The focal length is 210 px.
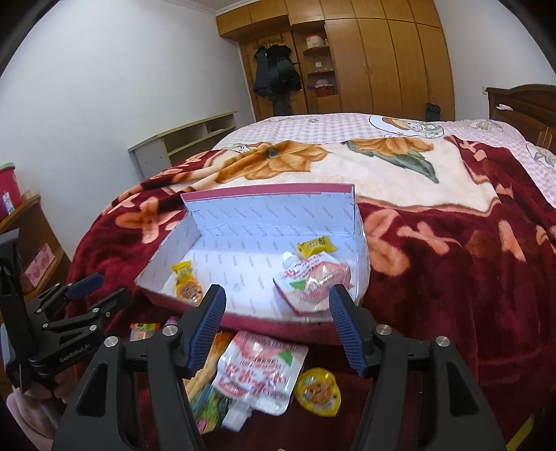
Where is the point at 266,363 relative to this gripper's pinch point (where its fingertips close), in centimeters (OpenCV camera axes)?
(-1.2, 7.5, 3.1)

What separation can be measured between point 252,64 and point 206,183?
3344 millimetres

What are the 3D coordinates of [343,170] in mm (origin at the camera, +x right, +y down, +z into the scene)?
(163, -157, 501)

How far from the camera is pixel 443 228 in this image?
0.261m

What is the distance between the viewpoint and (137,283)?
0.801ft

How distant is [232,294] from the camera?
25.9 centimetres

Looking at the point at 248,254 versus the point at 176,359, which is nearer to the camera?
the point at 176,359

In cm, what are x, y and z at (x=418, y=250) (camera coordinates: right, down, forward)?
(17.0, 2.1, 22.0)

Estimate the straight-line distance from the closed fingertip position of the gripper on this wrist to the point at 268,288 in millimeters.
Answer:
130

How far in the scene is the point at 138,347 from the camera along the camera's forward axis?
63mm

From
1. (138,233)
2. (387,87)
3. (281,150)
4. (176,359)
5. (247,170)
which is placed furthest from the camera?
(387,87)

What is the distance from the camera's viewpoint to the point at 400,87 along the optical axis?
187.1 centimetres

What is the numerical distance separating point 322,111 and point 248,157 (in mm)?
2510

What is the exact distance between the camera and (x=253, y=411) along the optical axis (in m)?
0.133

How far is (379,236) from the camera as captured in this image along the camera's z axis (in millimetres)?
284

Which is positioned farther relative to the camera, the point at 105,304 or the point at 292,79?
the point at 292,79

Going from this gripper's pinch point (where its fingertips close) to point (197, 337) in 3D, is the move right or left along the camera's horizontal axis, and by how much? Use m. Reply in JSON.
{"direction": "left", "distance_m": 0.032}

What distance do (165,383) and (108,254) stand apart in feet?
1.392

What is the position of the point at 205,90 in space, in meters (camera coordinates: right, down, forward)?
(-0.857, -1.698, 2.020)

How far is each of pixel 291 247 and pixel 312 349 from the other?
151mm

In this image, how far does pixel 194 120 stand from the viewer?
1.939m

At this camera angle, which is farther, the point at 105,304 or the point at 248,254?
the point at 248,254

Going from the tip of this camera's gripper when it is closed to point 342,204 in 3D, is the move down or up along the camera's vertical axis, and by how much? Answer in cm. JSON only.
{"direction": "up", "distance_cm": 7.3}

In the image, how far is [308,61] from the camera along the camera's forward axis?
2395mm

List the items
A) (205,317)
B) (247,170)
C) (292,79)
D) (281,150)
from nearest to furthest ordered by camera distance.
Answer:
(205,317)
(247,170)
(281,150)
(292,79)

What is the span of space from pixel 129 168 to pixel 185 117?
0.867m

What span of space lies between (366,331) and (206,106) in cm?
267.4
